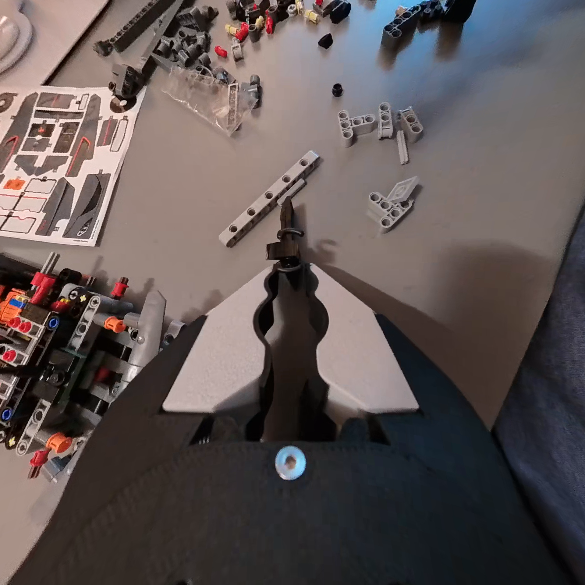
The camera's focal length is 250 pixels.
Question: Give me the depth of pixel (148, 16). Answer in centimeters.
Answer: 22.3 centimeters.

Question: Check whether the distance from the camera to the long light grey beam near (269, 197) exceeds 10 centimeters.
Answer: Yes.

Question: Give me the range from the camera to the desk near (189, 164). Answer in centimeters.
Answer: 18.6 centimeters.

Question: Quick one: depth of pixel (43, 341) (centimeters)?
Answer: 13.1 centimeters.

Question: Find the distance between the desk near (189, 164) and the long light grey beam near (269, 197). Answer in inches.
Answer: 2.9 inches.

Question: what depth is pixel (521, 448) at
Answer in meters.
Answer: 0.119 meters.

